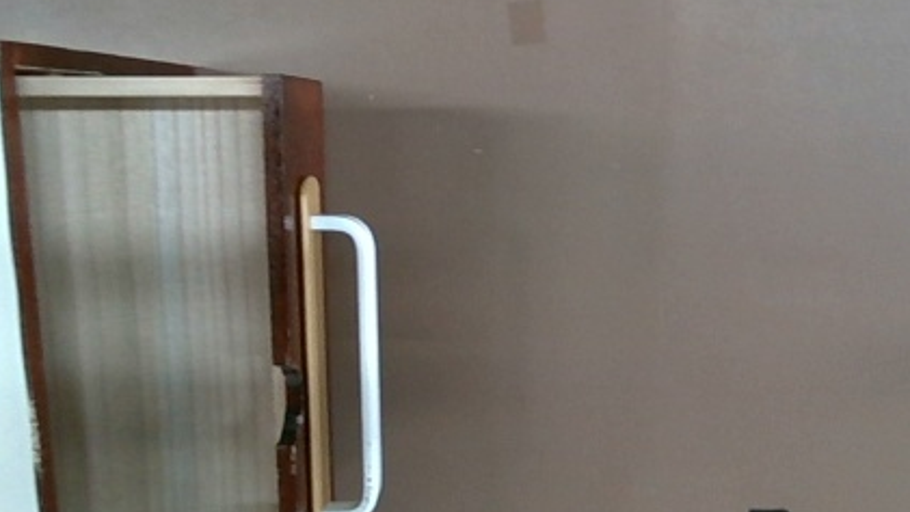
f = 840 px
(1) Going 0.1 m along the direction the fingers point: short of the drawer located at (143,340) still?
Solution: Yes.
(2) Should the jaws be shifted right to match up with the drawer located at (143,340)?
Solution: No.
